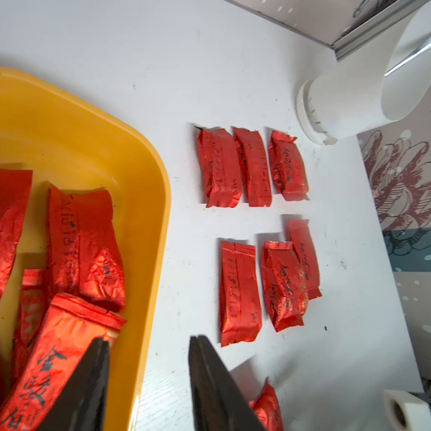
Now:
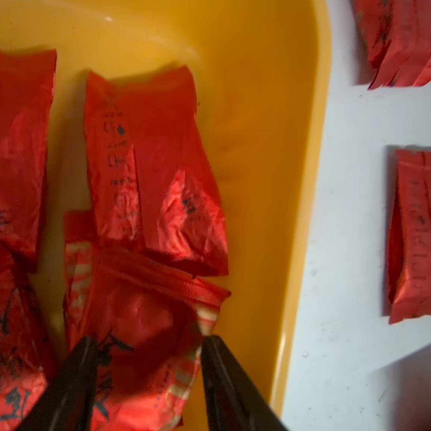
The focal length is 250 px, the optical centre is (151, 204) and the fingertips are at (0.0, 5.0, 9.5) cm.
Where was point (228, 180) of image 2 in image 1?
[128, 255]
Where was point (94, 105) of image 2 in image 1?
[55, 207]
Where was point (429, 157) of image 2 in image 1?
[237, 246]
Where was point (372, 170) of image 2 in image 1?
[210, 251]
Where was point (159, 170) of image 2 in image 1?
[92, 248]
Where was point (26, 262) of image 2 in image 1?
out of view
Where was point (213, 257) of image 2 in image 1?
[117, 300]
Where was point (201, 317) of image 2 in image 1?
[108, 336]
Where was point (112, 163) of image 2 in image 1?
[66, 243]
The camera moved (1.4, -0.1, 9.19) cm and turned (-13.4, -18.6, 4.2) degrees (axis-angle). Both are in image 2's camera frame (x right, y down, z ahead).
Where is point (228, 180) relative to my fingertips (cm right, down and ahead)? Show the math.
In image 1: (128, 255)
Lens distortion: small
Without the rotation = (128, 255) rotated by (13.4, 18.6, -4.2) degrees = (212, 194)
Parallax in x = 212 - 228 = -16 px
Pixels from centre = 212 - 151 = 61 px
Depth = (focal length × move right - pixels from centre × move ahead) / parallax = (250 × 1.4 - 61 × 9.19) / (-16) = (350 - 560.59) / (-16) = -210.59 / (-16) = 13.2 cm
Right of the camera ≈ 4.1 cm
Down from the camera ≈ -1.1 cm
From the fingertips = (right, down, depth) - fingertips = (4.1, -1.1, 13.2) - (0.0, 5.0, 9.5) = (4.1, -6.1, 3.7) cm
Is that point where the fingertips would close? no
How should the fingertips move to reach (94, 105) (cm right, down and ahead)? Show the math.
In image 1: (55, 207)
Lens distortion: small, but non-square pixels can throw off triangulation
Estimated depth ≈ 10.7 cm
Right of the camera ≈ -2.4 cm
Down from the camera ≈ -3.9 cm
From the fingertips = (right, down, depth) - fingertips = (-2.4, -3.9, 10.7) - (0.0, 5.0, 9.5) = (-2.4, -8.9, 1.2) cm
Is that point where the fingertips would close? no
